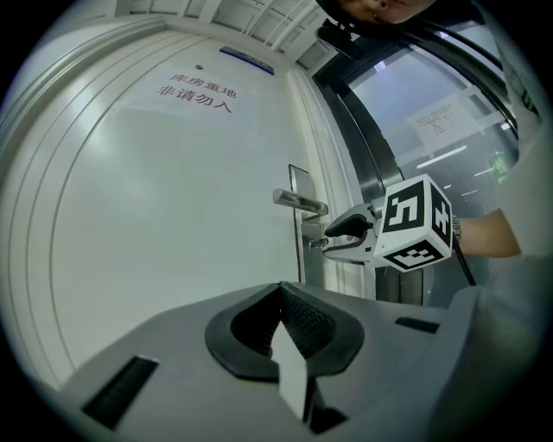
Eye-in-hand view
Operator: Is the point at (336, 135) nearer to the point the photo was taken from than the point at (289, 183)?
Robot: nope
Operator: Please verify whether the lens is less than 230 millimeters from the point at (309, 140).
Robot: nope
Operator: What depth would a depth sensor at the camera report for the point at (205, 169)? Use mm. No need to be exact.
Robot: 191 millimeters
Operator: How far apart are the point at (205, 169) and the point at (309, 140) in real space, point to point? Use mm. No need to be exact.
Robot: 339 millimeters
